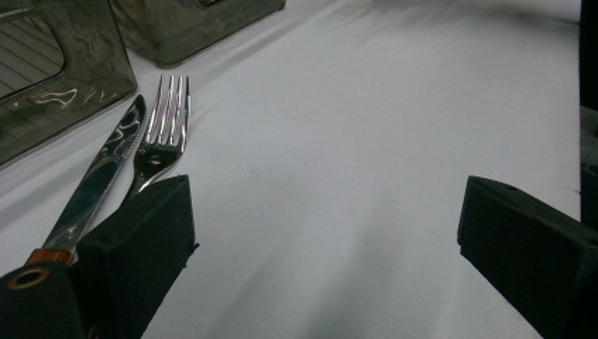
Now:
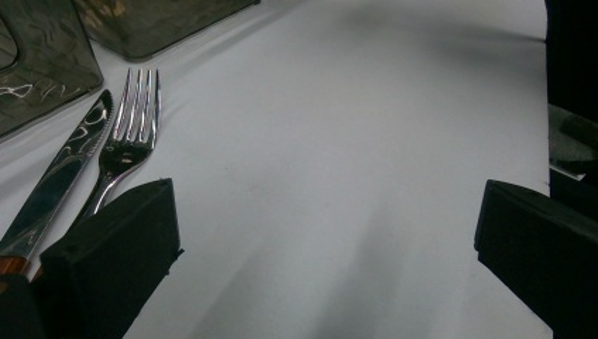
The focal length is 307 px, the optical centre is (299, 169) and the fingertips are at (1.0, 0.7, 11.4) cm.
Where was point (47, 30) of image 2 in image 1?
[89, 40]
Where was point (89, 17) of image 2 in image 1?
[125, 27]
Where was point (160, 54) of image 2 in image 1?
[189, 60]
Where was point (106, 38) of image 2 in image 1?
[140, 46]
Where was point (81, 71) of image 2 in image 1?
[117, 78]
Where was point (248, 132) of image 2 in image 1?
[272, 135]
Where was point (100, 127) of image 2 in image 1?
[134, 131]
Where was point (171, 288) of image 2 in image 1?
[200, 286]
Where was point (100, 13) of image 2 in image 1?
[136, 23]
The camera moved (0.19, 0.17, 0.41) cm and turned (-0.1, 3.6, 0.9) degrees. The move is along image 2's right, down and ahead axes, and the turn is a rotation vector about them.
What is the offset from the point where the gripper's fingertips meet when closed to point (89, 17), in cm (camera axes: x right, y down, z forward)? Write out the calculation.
Match in image 1: (125, 27)
Lens distortion: small
Without the rotation = (125, 27) rotated by (0.1, -3.6, -0.9) degrees = (96, 24)
Shift in x = 96 − 89 = 7 px, too small to triangulate
Estimated depth ≈ 19.5 cm
Right of the camera ≈ -13.5 cm
Down from the camera ≈ -9.8 cm
From the fingertips = (right, down, depth) − fingertips = (-13.5, -9.8, 19.5) − (1.0, 0.7, 11.4) = (-14.5, -10.5, 8.1) cm
Between the fingers? no
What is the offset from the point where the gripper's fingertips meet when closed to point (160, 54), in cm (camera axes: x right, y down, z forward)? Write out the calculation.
Match in image 1: (189, 60)
Lens distortion: small
Without the rotation = (189, 60) rotated by (0.1, -3.6, -0.9) degrees = (165, 59)
Shift in x = 165 − 160 = 5 px, too small to triangulate
Estimated depth ≈ 21.3 cm
Right of the camera = (x − centre x) × depth ÷ focal length = (160 − 299) × 21.3 ÷ 307 = -9.6 cm
Down from the camera = (y − centre y) × depth ÷ focal length = (54 − 169) × 21.3 ÷ 307 = -8.0 cm
From the fingertips = (right, down, depth) − fingertips = (-9.6, -8.0, 21.3) − (1.0, 0.7, 11.4) = (-10.6, -8.7, 9.9) cm
Between the fingers? no
